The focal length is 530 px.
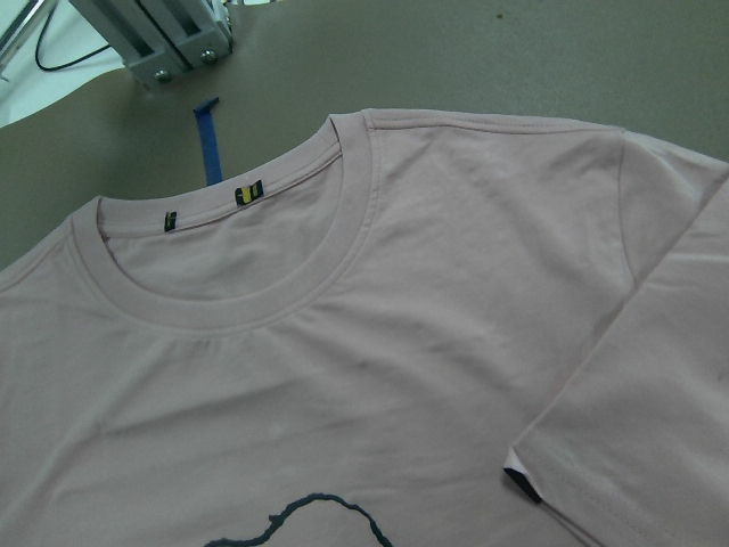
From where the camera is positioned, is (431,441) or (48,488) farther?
(48,488)

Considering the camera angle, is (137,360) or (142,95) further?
(142,95)

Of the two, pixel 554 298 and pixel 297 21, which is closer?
pixel 554 298

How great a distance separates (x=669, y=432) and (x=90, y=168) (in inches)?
13.89

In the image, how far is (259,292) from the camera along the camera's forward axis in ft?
0.915

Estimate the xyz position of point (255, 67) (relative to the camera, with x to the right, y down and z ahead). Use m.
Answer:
(-0.070, -0.129, 0.334)

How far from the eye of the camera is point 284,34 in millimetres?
338

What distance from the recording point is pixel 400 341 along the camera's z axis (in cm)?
25.1

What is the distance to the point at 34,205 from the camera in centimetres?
34.3

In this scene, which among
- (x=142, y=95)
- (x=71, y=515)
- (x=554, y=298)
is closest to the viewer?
(x=554, y=298)

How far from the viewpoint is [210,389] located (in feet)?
0.876

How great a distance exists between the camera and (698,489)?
200 mm

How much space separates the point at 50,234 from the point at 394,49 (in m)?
0.241

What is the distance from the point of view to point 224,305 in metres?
0.281

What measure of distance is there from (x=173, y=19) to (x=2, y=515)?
28.6 centimetres

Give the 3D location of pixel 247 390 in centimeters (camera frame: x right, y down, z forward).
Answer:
(-5.9, 5.9, 26.2)

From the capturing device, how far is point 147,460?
0.862ft

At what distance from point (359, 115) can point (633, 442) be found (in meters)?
0.213

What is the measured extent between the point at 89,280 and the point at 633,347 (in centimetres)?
29.1

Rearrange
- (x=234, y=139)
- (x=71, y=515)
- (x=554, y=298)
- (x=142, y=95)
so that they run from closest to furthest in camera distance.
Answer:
(x=554, y=298), (x=71, y=515), (x=234, y=139), (x=142, y=95)

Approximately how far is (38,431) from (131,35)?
0.230 meters

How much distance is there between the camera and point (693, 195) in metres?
0.240

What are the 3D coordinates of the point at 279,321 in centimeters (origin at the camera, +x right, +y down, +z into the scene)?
(-4.4, 2.6, 27.0)
